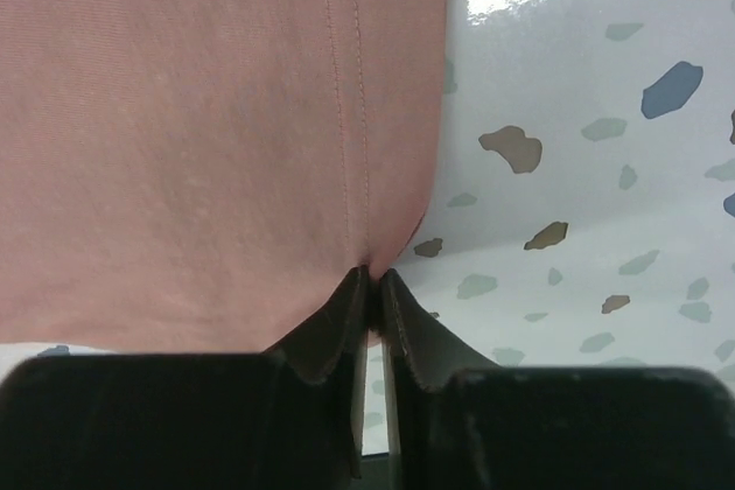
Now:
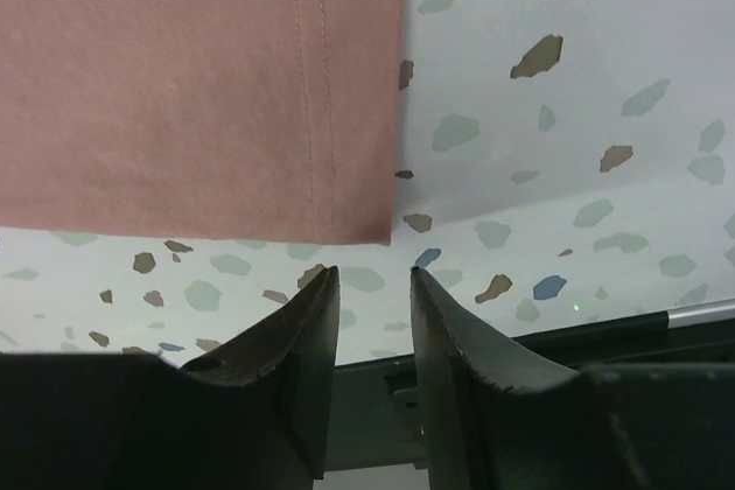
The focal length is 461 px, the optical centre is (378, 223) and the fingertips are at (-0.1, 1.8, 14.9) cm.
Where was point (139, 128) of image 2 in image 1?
[203, 276]
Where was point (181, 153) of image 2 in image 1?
[238, 293]
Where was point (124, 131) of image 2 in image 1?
[189, 279]
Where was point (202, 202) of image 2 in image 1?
[254, 330]
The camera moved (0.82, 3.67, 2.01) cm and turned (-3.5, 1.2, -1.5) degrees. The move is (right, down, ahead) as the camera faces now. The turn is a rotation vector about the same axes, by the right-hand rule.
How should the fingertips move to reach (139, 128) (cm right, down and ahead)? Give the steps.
Same point in image 1: (203, 276)
Lens distortion: small
Without the rotation = (203, 276) rotated by (3.5, -1.2, 1.5) degrees = (192, 243)
Parallax in y = 243 - 128 = 115 px
Pixels from centre = 243 - 223 = 20 px
Depth = (focal length * move down - pixels from centre * move ahead) / parallax = (461 * 3.67 - 20 * 2.01) / 115 = (1691.87 - 40.2) / 115 = 1651.67 / 115 = 14.4 cm
Right of the camera = (x - centre x) * depth / focal length = (139 - 378) * 14.4 / 461 = -7.5 cm
Down from the camera = (y - centre y) * depth / focal length = (128 - 223) * 14.4 / 461 = -3.0 cm
From the fingertips = (right, down, depth) - fingertips = (-7.5, -3.0, 14.4) - (-0.1, 1.8, 14.9) = (-7.4, -4.8, -0.5) cm
Is that point where the fingertips would close? no
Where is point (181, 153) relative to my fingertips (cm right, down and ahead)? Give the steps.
Same point in image 1: (238, 293)
Lens distortion: small
Without the rotation = (238, 293) rotated by (3.5, -1.2, 1.5) degrees = (227, 261)
Parallax in y = 261 - 153 = 108 px
Pixels from centre = 261 - 223 = 38 px
Depth = (focal length * move down - pixels from centre * move ahead) / parallax = (461 * 3.67 - 38 * 2.01) / 108 = (1691.87 - 76.38) / 108 = 1615.49 / 108 = 15.0 cm
Right of the camera = (x - centre x) * depth / focal length = (181 - 378) * 15.0 / 461 = -6.4 cm
Down from the camera = (y - centre y) * depth / focal length = (153 - 223) * 15.0 / 461 = -2.3 cm
From the fingertips = (right, down, depth) - fingertips = (-6.4, -2.3, 15.0) - (-0.1, 1.8, 14.9) = (-6.3, -4.1, 0.1) cm
Is that point where the fingertips would close? no
